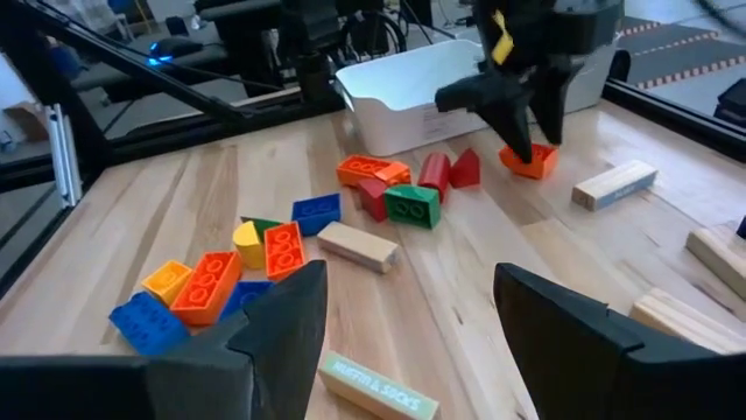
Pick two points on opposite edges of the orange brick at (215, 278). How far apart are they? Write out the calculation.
True span ≈ 6.9 cm
Edge pixels: (187, 323), (232, 252)
Span in the image = √((232 − 187)² + (323 − 252)²) = 84 px
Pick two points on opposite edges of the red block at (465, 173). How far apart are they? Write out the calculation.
True span ≈ 3.6 cm
Edge pixels: (465, 152), (465, 186)
Span in the image = 186 − 152 = 34 px
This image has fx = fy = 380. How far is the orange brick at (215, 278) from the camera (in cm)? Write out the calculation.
Depth = focal length × true span ÷ span in the image = 380 × 6.9 ÷ 84 = 31.2 cm
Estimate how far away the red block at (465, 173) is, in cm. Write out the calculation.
Depth = focal length × true span ÷ span in the image = 380 × 3.6 ÷ 34 = 40.2 cm
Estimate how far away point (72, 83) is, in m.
0.534
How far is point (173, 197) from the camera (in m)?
0.483
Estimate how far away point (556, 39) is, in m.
0.305
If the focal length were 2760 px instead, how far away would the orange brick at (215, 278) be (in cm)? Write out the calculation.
Depth = focal length × true span ÷ span in the image = 2760 × 6.9 ÷ 84 = 226.7 cm
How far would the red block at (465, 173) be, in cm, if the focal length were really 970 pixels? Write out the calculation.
Depth = focal length × true span ÷ span in the image = 970 × 3.6 ÷ 34 = 102.7 cm
